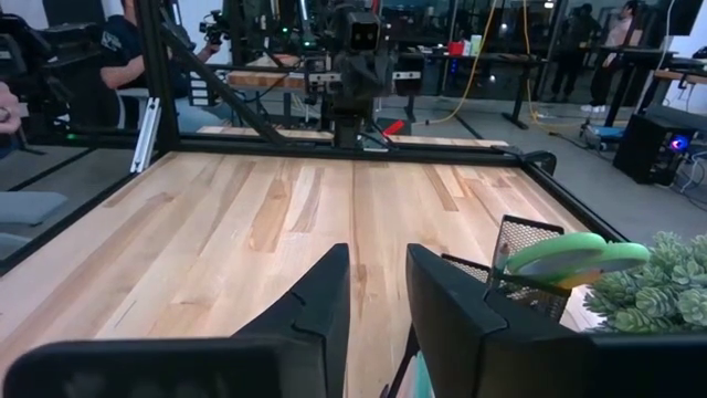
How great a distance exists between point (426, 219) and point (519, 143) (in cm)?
345.5

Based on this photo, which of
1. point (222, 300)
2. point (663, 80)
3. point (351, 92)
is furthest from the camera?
point (663, 80)

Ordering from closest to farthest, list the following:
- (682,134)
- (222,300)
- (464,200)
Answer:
1. (222,300)
2. (464,200)
3. (682,134)

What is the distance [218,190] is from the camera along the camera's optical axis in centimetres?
57.7

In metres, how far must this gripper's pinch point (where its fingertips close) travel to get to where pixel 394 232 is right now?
0.390

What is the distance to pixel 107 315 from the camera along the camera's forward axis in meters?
0.333

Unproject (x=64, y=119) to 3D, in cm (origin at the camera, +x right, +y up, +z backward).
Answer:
(-58.7, 16.2, -72.8)

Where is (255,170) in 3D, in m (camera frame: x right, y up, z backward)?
(-0.176, 0.052, -0.659)

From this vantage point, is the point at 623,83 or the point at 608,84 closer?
the point at 623,83

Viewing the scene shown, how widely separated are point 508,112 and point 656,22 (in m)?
1.606

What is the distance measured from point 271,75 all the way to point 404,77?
49.81 inches

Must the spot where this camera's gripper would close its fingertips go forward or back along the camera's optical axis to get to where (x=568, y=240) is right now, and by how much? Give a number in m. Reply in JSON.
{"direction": "forward", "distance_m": 0.099}

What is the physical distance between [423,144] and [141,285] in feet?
1.979

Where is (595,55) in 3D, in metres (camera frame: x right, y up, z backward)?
(2.833, 1.666, -4.141)

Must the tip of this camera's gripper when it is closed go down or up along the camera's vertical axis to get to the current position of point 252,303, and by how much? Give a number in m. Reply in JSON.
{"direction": "down", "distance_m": 0.085}

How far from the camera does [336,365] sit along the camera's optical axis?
0.070 m

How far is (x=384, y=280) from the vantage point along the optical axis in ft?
1.326

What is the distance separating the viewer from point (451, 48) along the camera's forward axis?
11.556 ft

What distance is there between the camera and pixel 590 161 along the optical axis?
3.227 m

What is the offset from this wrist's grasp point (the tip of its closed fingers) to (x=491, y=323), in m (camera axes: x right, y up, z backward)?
(0.014, -0.003, 0.046)

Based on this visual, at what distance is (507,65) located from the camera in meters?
4.375

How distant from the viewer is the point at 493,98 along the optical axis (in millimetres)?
4610

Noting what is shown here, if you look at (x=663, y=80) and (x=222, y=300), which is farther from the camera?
(x=663, y=80)

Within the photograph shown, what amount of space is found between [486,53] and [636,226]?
105.48 inches

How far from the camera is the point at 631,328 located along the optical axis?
8.87 inches

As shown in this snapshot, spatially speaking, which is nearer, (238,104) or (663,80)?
(238,104)

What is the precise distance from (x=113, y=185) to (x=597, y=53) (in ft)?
15.197
